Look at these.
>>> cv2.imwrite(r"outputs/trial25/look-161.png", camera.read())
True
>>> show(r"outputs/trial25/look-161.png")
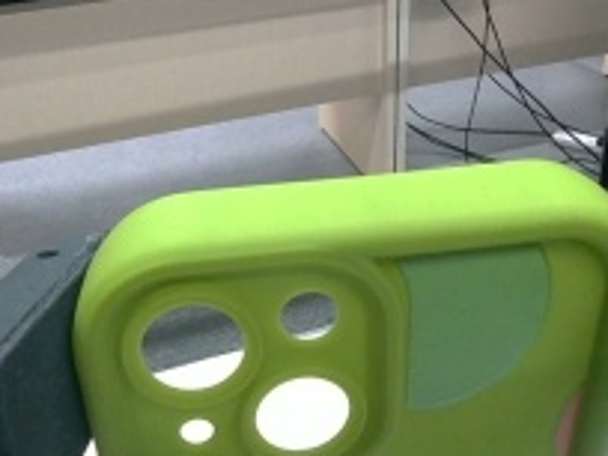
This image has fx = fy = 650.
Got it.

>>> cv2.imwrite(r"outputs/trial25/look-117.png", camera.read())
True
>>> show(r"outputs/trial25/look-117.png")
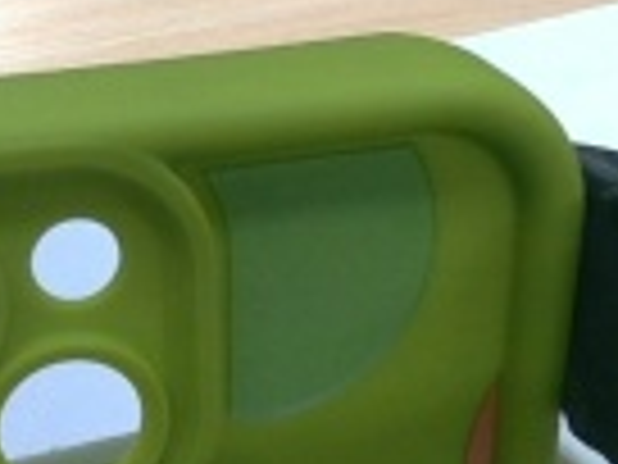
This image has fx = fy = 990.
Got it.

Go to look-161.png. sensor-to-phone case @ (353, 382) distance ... 0.09 meters
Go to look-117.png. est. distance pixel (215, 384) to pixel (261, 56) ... 0.03 meters
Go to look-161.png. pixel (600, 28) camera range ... 1.73 meters
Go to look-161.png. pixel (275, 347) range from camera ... 0.08 meters
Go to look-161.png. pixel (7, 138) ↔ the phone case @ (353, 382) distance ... 1.54 meters
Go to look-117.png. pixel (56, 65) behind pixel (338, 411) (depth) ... 0.19 meters
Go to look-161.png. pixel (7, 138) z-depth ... 1.45 meters
